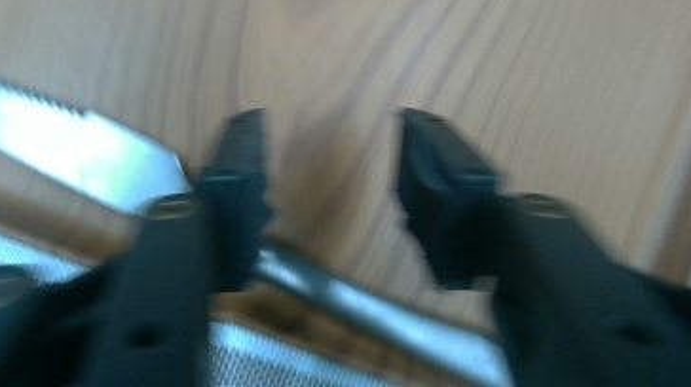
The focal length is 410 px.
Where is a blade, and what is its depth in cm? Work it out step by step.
Position in the image: (80, 148)
Opposite edges: (25, 162), (55, 103)
Size in pixels = sqrt((55 - 25)**2 + (162 - 103)**2) = 66 px
Real size ~ 1.9 cm
Distance = focal length * real size / size in pixels = 410 * 1.9 / 66 = 11.8 cm
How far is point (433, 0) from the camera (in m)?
0.133
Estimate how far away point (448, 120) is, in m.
0.133
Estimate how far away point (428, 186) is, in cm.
8.2
